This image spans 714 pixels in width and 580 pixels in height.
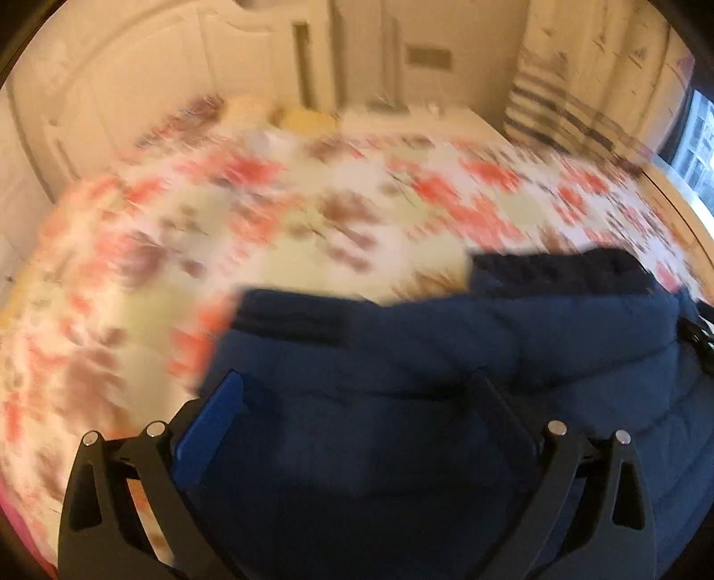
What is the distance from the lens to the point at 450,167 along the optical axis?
0.947 ft

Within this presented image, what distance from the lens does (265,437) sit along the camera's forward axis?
0.306 feet

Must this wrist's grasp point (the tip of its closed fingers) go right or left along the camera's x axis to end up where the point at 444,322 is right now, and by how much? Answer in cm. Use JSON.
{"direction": "right", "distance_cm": 3.8}

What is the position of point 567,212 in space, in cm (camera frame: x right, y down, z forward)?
(24.7, -9.5, 24.3)

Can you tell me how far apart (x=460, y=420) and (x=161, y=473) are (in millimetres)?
101

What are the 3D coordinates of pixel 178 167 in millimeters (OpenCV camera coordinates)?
(-212, -150, 253)

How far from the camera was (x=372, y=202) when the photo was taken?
0.251m

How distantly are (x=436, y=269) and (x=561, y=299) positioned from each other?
0.104 meters

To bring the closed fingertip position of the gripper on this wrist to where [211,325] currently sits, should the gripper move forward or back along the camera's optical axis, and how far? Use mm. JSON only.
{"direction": "forward", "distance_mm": 52}

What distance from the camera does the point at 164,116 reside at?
74.7 cm

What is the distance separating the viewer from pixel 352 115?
2.613 ft

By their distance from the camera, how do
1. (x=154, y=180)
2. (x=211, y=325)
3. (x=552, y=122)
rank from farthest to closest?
(x=552, y=122) → (x=154, y=180) → (x=211, y=325)

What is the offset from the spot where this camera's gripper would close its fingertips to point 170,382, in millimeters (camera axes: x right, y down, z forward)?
(-130, 27, 24)

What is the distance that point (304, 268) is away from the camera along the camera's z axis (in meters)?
0.208

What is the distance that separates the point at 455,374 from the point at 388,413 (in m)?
0.031

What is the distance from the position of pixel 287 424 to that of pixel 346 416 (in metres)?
0.023

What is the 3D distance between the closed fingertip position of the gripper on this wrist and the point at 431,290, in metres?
0.088

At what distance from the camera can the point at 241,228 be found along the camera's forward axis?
0.795 feet

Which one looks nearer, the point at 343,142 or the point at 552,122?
the point at 343,142

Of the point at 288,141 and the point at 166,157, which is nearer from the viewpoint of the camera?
the point at 166,157

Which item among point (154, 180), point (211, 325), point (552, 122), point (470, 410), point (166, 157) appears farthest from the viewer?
point (552, 122)

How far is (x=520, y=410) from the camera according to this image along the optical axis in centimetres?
7.2

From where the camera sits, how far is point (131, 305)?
0.161 m

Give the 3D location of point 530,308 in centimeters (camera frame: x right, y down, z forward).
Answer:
(8.1, 0.7, 10.9)

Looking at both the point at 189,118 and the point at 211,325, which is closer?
the point at 211,325

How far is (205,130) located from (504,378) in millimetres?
881

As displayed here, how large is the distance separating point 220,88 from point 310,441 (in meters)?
1.142
